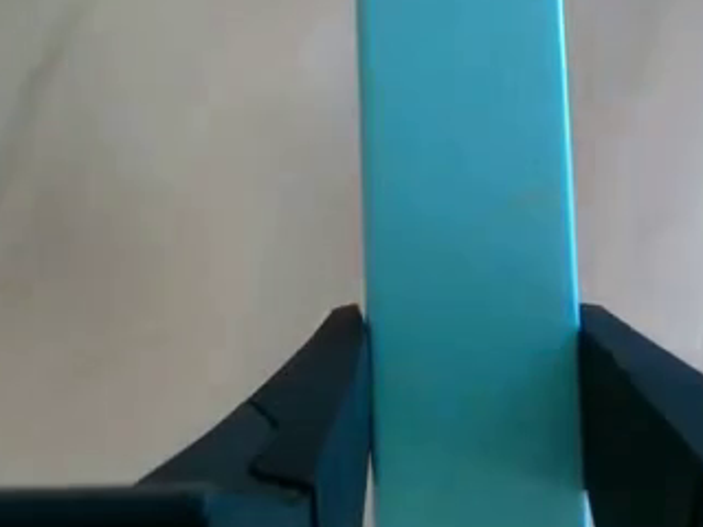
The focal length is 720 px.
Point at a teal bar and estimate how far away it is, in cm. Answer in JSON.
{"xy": [464, 115], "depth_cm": 10.0}
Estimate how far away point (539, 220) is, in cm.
9.9
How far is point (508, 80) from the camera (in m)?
0.100
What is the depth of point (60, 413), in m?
0.130
